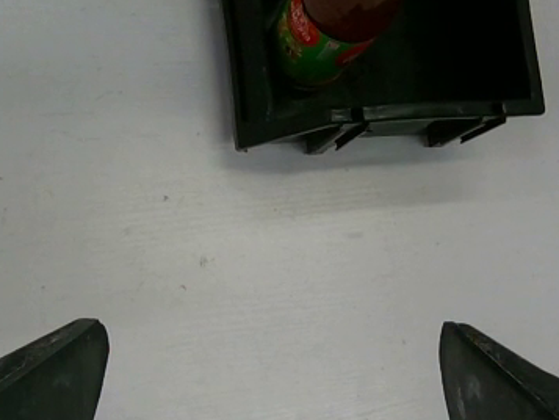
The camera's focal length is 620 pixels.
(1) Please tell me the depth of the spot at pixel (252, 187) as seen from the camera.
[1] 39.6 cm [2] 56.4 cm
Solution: [1]
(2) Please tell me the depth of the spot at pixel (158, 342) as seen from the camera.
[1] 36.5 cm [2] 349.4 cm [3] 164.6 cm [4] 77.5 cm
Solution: [1]
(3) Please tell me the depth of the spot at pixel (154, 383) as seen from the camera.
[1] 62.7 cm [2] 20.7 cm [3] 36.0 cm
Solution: [3]
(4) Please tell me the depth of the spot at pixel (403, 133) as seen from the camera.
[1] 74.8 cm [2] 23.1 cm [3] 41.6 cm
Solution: [3]
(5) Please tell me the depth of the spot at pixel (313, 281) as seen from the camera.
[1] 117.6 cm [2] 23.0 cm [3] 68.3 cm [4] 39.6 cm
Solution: [4]
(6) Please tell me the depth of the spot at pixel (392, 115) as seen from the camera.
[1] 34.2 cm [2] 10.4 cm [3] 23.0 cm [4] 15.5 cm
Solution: [1]
